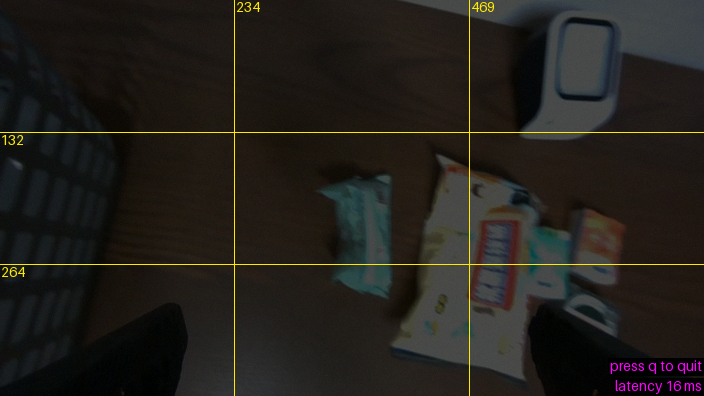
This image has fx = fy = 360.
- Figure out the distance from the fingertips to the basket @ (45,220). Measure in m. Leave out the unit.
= 0.219
